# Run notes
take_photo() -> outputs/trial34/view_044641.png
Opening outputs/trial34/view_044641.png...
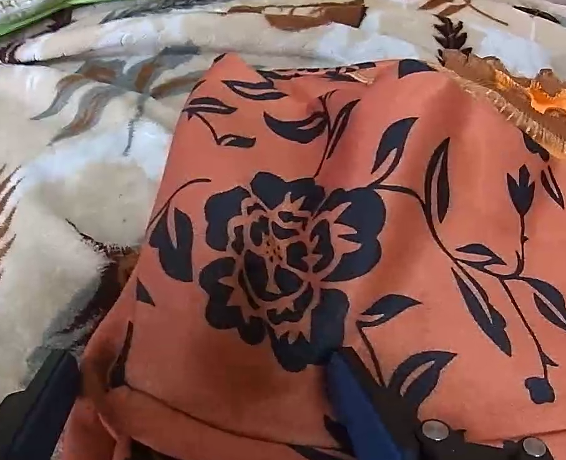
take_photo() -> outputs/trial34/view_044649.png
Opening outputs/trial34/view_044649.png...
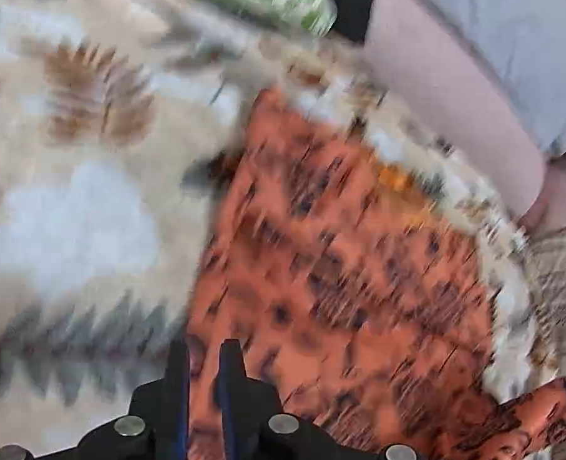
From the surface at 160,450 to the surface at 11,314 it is 17.3 cm.
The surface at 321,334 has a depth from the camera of 31.3 cm.
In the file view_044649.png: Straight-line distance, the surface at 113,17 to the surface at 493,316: 73.5 cm.
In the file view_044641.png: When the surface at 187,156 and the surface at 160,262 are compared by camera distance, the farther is the surface at 187,156.
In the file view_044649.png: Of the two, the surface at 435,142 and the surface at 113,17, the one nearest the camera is the surface at 113,17.
